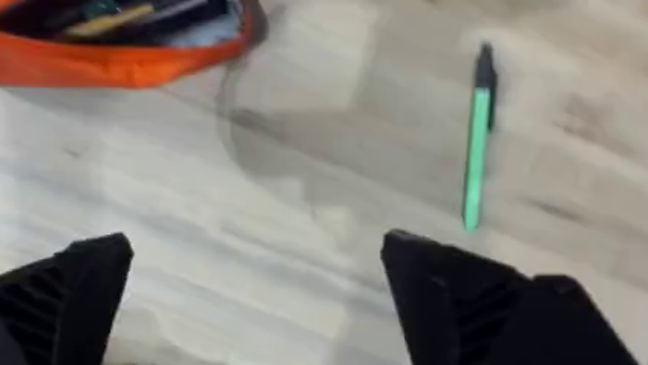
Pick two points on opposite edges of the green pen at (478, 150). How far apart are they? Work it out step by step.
Real span: about 14.2 cm
Edges: (470, 231), (490, 44)
Apparent span = sqrt((490 - 470)^2 + (231 - 44)^2) = 188 px
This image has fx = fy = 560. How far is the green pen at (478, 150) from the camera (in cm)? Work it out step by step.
Distance = focal length * real span / apparent span = 560 * 14.2 / 188 = 42.3 cm
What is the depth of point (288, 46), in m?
0.417
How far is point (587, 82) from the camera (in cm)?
40.8
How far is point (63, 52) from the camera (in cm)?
34.9
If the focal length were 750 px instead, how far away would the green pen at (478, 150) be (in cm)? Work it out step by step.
Distance = focal length * real span / apparent span = 750 * 14.2 / 188 = 56.6 cm
